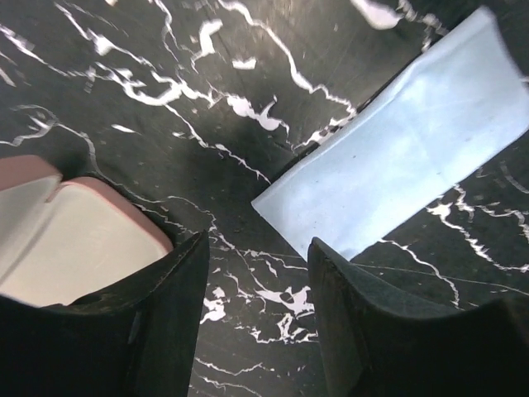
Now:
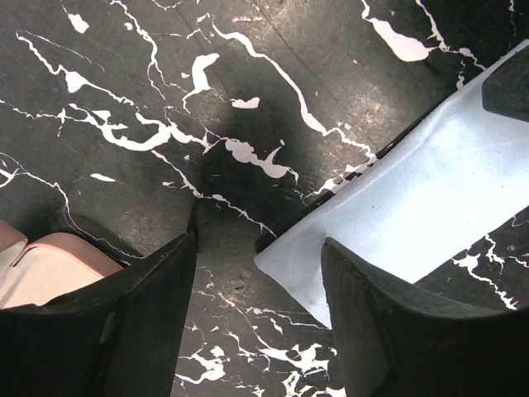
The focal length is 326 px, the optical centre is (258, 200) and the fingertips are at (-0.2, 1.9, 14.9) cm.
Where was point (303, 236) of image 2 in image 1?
[293, 182]
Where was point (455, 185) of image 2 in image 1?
[424, 138]
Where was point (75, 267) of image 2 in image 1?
[100, 206]
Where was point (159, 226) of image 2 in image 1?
[169, 172]
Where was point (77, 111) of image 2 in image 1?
[105, 71]
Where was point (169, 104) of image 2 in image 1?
[181, 65]
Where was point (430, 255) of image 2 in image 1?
[406, 203]
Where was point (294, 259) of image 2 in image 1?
[286, 204]
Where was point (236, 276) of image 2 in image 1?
[236, 219]
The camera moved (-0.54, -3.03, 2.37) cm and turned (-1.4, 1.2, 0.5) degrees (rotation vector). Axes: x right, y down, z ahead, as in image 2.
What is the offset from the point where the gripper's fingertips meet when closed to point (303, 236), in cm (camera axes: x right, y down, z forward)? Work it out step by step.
Same point in image 1: (293, 182)
Lens distortion: small
Without the rotation = (293, 182) rotated by (1.4, -1.2, -0.5) degrees = (286, 174)
Parallax in y = 174 − 236 = -62 px
Pixels from centre = 174 − 200 = -26 px
Depth = (focal length × move down − pixels from centre × move ahead) ÷ parallax = (326 × (-3.03) − (-26) × 2.37) ÷ (-62) = (-987.78 − (-61.62)) ÷ (-62) = -926.16 ÷ (-62) = 14.9 cm
Right of the camera = (x − centre x) × depth ÷ focal length = (303 − 258) × 14.9 ÷ 326 = 2.1 cm
Down from the camera = (y − centre y) × depth ÷ focal length = (236 − 200) × 14.9 ÷ 326 = 1.6 cm
From the fingertips = (right, down, depth) − fingertips = (2.1, 1.6, 14.9) − (-0.2, 1.9, 14.9) = (2.3, -0.3, 0.0) cm
Between the fingers? maybe
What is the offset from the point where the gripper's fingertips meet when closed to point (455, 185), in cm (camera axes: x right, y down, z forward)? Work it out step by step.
Same point in image 1: (424, 138)
Lens distortion: small
Without the rotation = (424, 138) rotated by (1.4, -1.2, -0.5) degrees = (416, 129)
Parallax in y = 129 − 185 = -56 px
Pixels from centre = 129 − 200 = -71 px
Depth = (focal length × move down − pixels from centre × move ahead) ÷ parallax = (326 × (-3.03) − (-71) × 2.37) ÷ (-56) = (-987.78 − (-168.27)) ÷ (-56) = -819.51 ÷ (-56) = 14.6 cm
Right of the camera = (x − centre x) × depth ÷ focal length = (455 − 258) × 14.6 ÷ 326 = 8.8 cm
Down from the camera = (y − centre y) × depth ÷ focal length = (185 − 200) × 14.6 ÷ 326 = -0.7 cm
From the fingertips = (right, down, depth) − fingertips = (8.8, -0.7, 14.6) − (-0.2, 1.9, 14.9) = (9.0, -2.6, -0.3) cm
Between the fingers? no
